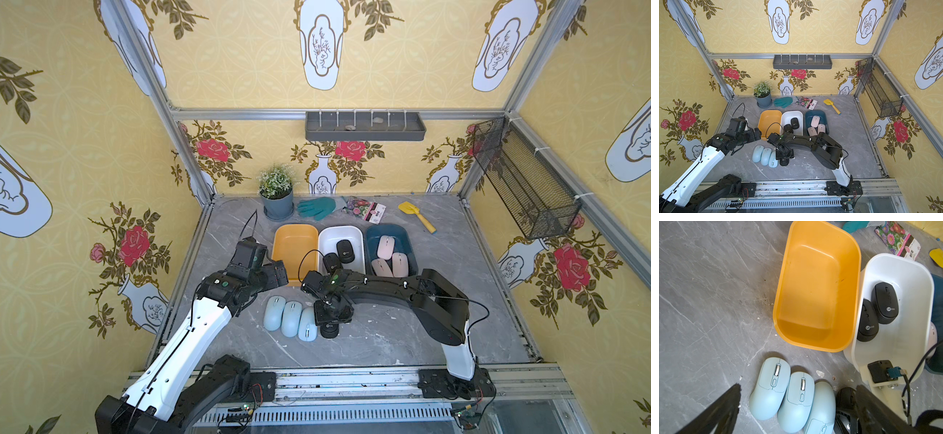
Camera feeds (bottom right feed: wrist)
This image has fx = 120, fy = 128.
From the TCP, which is closer: the white bin at (912, 276) or the yellow bin at (785, 294)?
Answer: The yellow bin.
wrist camera: gripper needs up or down to point at the black mouse at (844, 398)?
Answer: Down.
In the approach direction, what's the distance between the fingertips and the black mouse at (844, 398) (cm)? A rough figure will do. Don't use digits.
Answer: Ten centimetres.
Test item: indicate whether the black mouse at (844, 398) is located left or right of the gripper.
Answer: Right.
